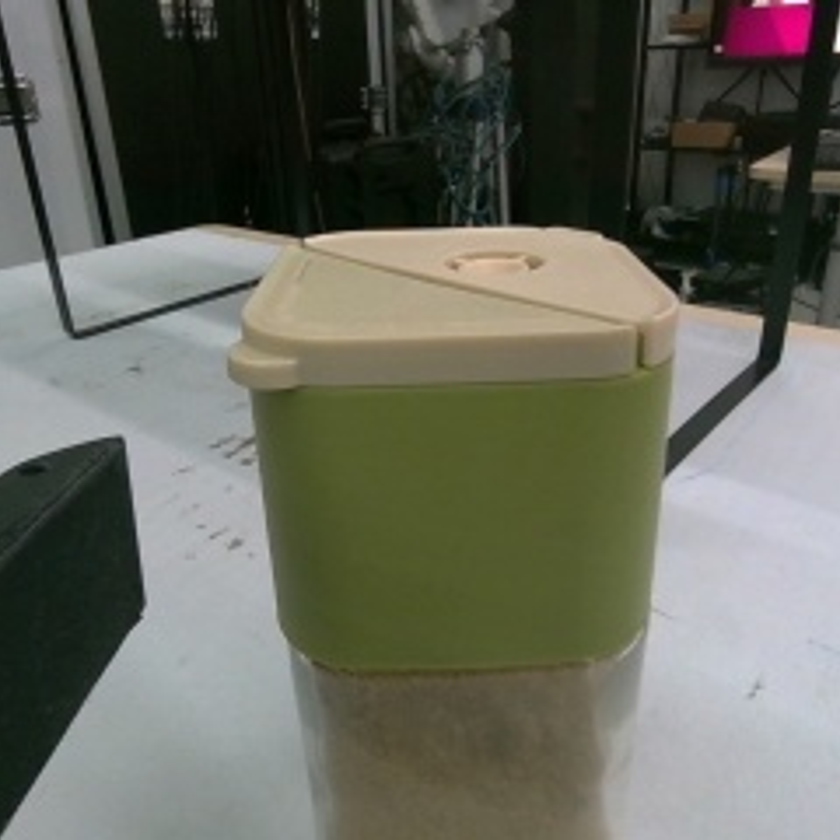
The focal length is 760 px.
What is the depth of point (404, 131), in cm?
268.0
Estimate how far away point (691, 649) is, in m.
0.214
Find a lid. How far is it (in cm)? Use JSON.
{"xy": [456, 306], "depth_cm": 10.1}
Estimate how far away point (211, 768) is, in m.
0.185
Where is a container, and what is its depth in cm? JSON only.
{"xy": [453, 355], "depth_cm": 9.1}
